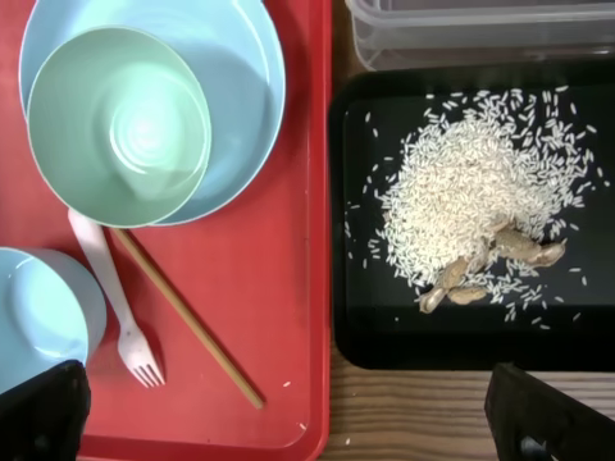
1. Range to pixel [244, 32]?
~10.5 inches
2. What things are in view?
Plate, bowl, cup, fork, stick, trays, white grains, brown pieces, clear container
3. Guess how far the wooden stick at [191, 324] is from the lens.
~12.5 inches
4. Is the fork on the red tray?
Yes, it is
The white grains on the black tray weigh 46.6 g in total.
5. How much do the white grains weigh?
46.6 g
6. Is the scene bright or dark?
Bright
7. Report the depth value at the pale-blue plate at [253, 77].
~10.9 inches
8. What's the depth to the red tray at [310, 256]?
~12.0 inches
